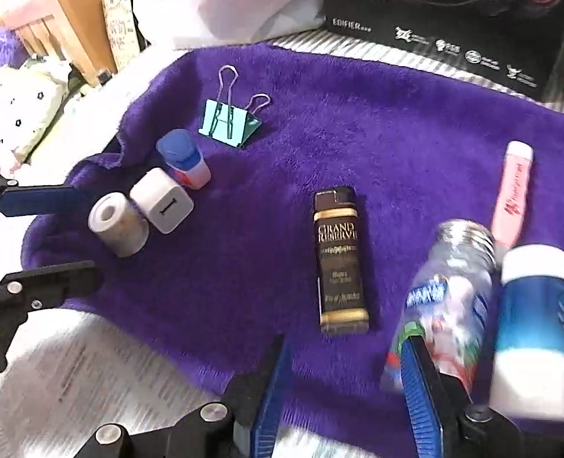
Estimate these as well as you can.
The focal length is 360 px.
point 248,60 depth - 10.2 inches
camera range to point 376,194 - 7.9 inches
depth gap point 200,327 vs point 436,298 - 2.1 inches
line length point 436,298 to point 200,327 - 4.8 inches
